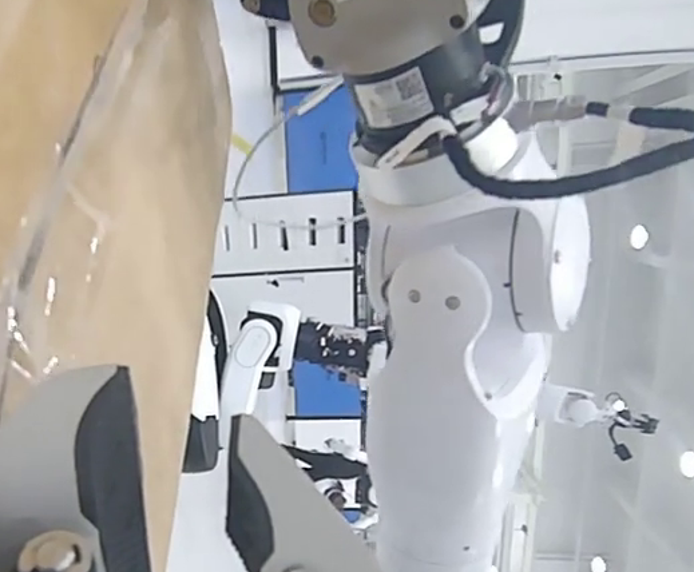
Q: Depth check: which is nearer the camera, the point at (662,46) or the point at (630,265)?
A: point at (662,46)
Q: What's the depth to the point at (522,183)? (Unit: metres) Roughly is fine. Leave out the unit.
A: 0.3
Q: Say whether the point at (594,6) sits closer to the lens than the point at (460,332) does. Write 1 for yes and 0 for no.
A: 0
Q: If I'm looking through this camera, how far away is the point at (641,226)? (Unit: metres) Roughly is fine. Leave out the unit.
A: 6.8
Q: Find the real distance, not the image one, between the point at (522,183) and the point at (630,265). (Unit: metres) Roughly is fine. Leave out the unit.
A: 7.1
